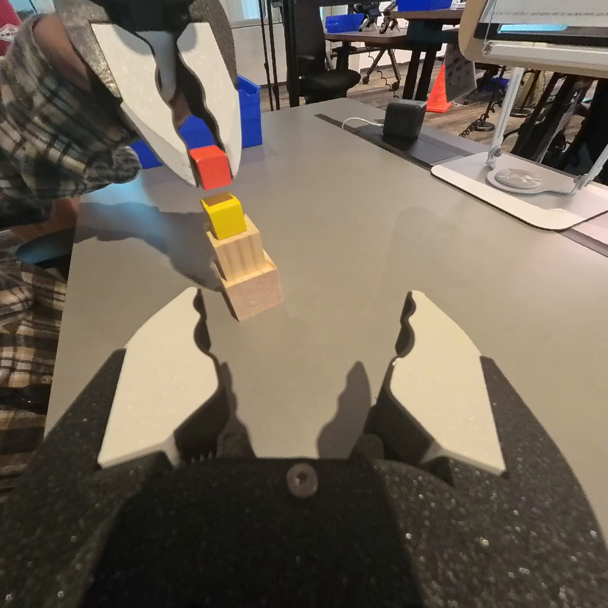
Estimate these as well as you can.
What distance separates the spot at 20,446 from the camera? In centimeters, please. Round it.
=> 24 centimeters from the camera.
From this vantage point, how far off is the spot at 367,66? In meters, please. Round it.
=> 4.51 meters.
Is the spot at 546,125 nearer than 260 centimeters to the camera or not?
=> yes
